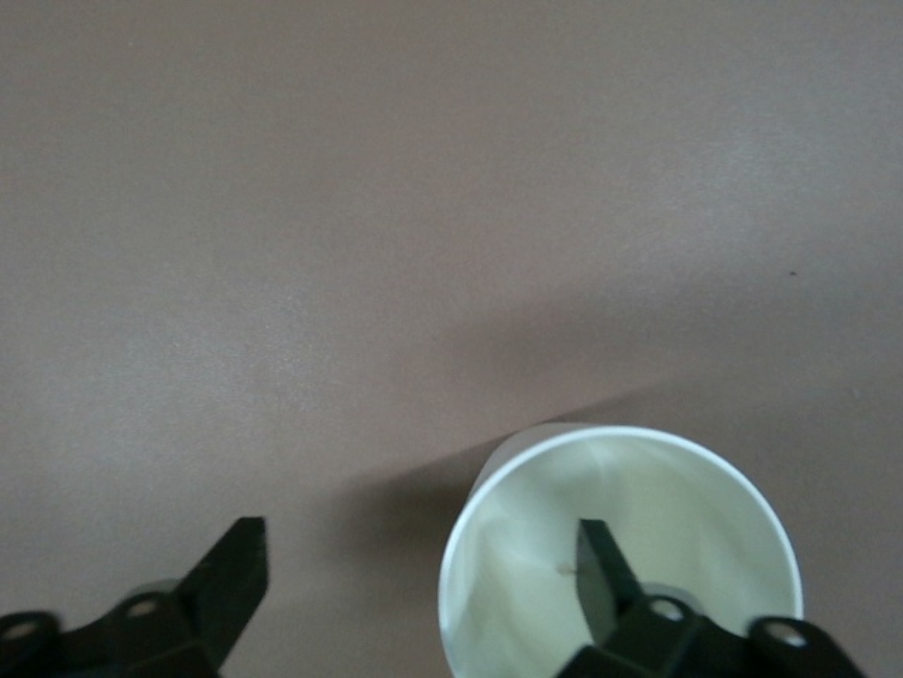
Quick one: lateral offset from the jaws to the white cup near x=697, y=533 (cm)? Answer in a sentence. The sideways correction needed to align the end effector with the white cup near x=697, y=533 is 8.4 cm right.
